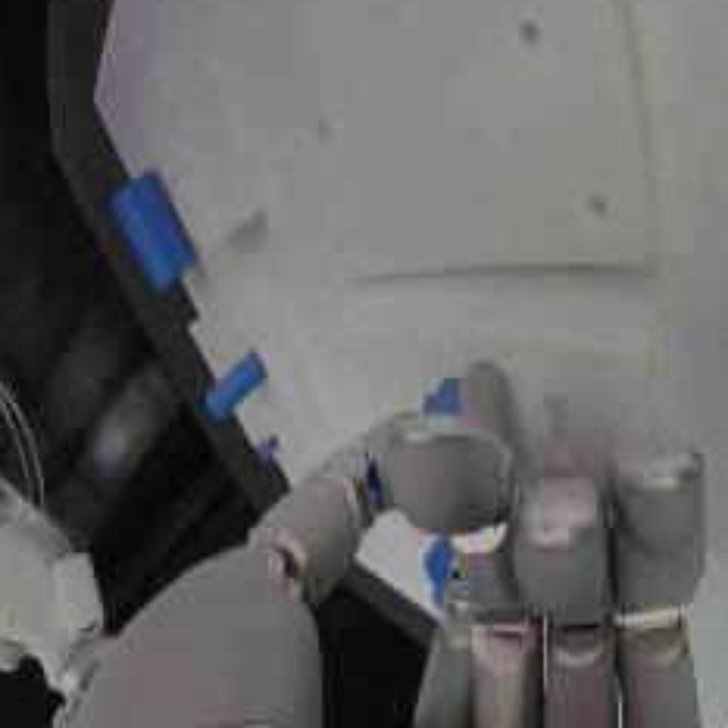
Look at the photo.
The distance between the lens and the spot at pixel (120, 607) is one hundred eight centimetres.
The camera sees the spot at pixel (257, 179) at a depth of eighteen centimetres.
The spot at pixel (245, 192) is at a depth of nineteen centimetres.
